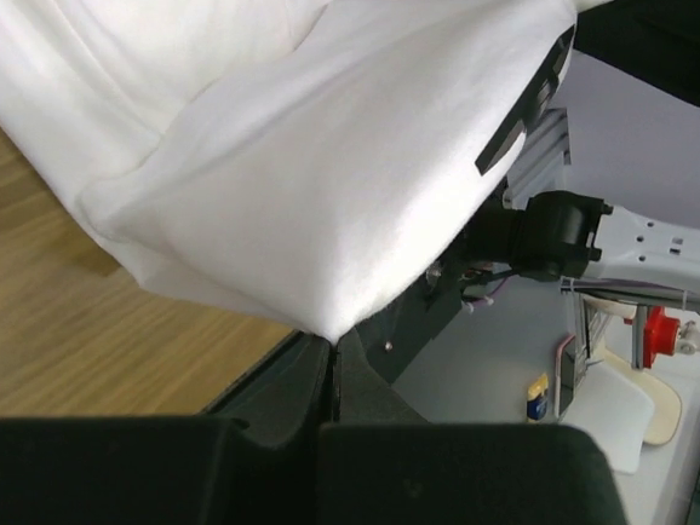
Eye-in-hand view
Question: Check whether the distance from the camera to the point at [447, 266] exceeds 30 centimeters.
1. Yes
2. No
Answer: 1

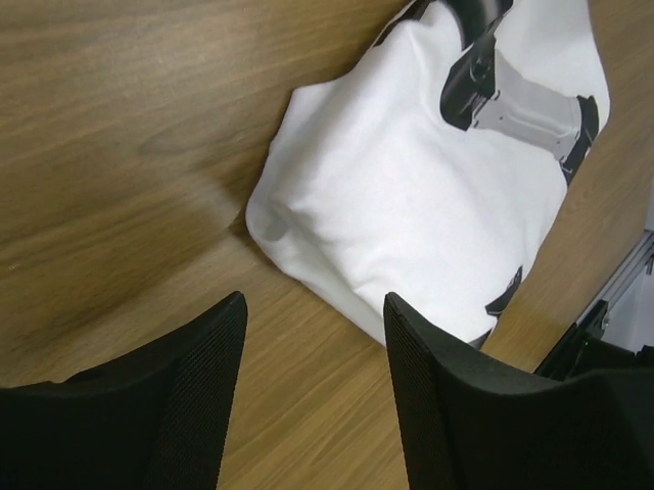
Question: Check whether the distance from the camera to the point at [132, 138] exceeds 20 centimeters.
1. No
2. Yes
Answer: 1

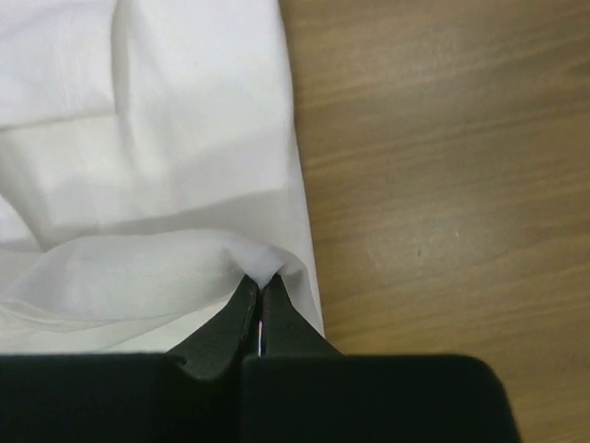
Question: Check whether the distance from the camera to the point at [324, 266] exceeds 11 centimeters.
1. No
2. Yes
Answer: 2

